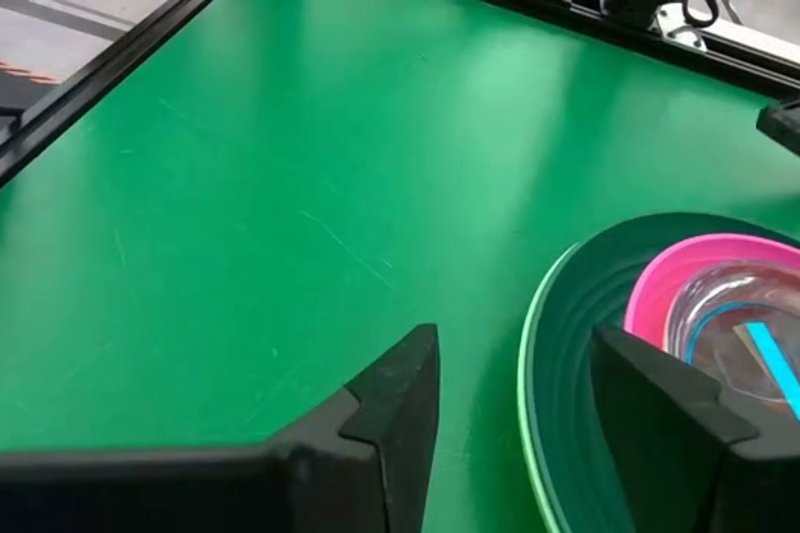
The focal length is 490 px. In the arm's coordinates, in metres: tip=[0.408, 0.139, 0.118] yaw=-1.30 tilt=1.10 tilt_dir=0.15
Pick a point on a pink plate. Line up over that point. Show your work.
Pink plate: at (705, 250)
Where the gripper would land: (426, 509)
Error right in the picture ≈ 0.126 m
Error up in the picture ≈ 0.116 m
Picture right, in the arm's axes = (cos(yaw), sin(yaw)) = (cos(-1.30), sin(-1.30)) = (0.267, -0.964)
Picture up, in the arm's axes = (-sin(yaw), cos(yaw)) = (0.964, 0.267)
Move = error right × picture right + error up × picture up = 0.126 × (0.267, -0.964) + 0.116 × (0.964, 0.267) = (0.145, -0.090) m
Goal = tip + move = (0.408, 0.139) + (0.145, -0.090) = (0.553, 0.049) m
Length of the move = √(0.145² + (-0.090)²) = 0.171 m
Lined up before the move (within 0.02 m)? 0.171 ≥ 0.02, so no
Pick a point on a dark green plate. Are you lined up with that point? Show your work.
Dark green plate: at (581, 297)
Where the gripper would land: (426, 509)
Error right in the picture ≈ 0.061 m
Error up in the picture ≈ 0.086 m
Picture right, in the arm's axes = (cos(yaw), sin(yaw)) = (cos(-1.30), sin(-1.30)) = (0.267, -0.964)
Picture up, in the arm's axes = (-sin(yaw), cos(yaw)) = (0.964, 0.267)
Move = error right × picture right + error up × picture up = 0.061 × (0.267, -0.964) + 0.086 × (0.964, 0.267) = (0.099, -0.036) m
Goal = tip + move = (0.408, 0.139) + (0.099, -0.036) = (0.507, 0.103) m
Length of the move = √(0.099² + (-0.036)²) = 0.105 m
Lined up (within 0.02 m)? 0.105 ≥ 0.02, so no
